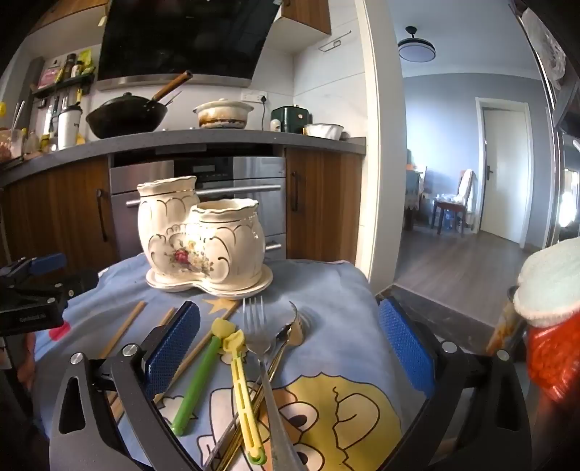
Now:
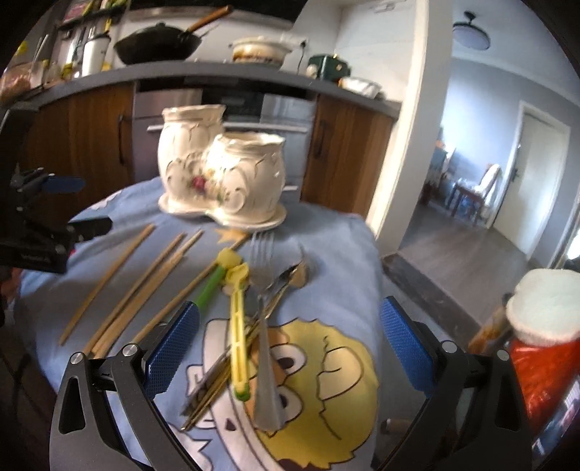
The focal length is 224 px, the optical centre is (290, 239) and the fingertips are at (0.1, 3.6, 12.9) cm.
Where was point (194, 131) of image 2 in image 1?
[170, 204]
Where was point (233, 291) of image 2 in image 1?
[232, 359]
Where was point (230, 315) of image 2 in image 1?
[233, 383]
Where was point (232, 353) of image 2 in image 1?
[241, 420]
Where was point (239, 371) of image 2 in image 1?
[250, 437]
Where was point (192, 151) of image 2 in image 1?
[170, 225]
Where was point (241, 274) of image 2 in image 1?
[238, 342]
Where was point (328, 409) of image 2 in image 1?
[351, 456]
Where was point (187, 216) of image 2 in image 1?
[175, 290]
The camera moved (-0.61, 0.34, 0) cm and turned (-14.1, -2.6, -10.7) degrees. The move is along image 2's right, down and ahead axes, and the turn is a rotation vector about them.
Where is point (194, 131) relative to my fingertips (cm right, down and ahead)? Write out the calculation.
In image 1: (170, 204)
Lens distortion: too large to triangulate
Depth ≈ 22.0 cm
Right of the camera ≈ -11.0 cm
Down from the camera ≈ -12.5 cm
From the fingertips = (right, down, depth) - fingertips = (-11.0, -12.5, 22.0) - (0.1, 3.6, 12.9) = (-11.1, -16.1, 9.1) cm
Is that point where the fingertips would close? no
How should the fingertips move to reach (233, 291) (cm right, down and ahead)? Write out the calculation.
In image 1: (232, 359)
Lens distortion: too large to triangulate
Depth ≈ 18.8 cm
Right of the camera ≈ -5.0 cm
Down from the camera ≈ 4.5 cm
From the fingertips = (right, down, depth) - fingertips = (-5.0, 4.5, 18.8) - (0.1, 3.6, 12.9) = (-5.1, 0.9, 5.9) cm
Is that point where the fingertips would close? no
